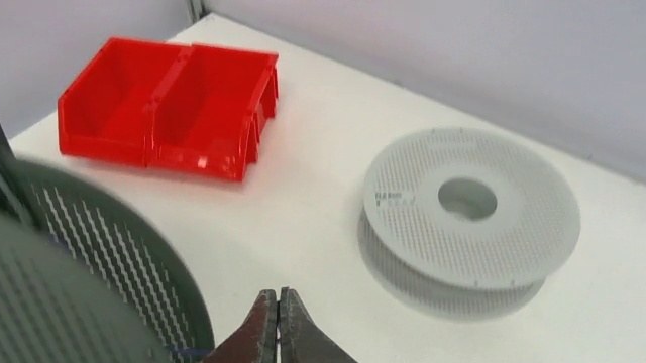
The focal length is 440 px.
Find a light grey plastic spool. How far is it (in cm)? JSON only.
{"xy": [468, 232], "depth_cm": 39.1}
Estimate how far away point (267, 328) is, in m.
0.104
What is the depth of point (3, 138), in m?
0.183
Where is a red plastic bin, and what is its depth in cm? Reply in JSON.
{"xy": [168, 105], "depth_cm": 52.4}
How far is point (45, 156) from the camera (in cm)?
58.1
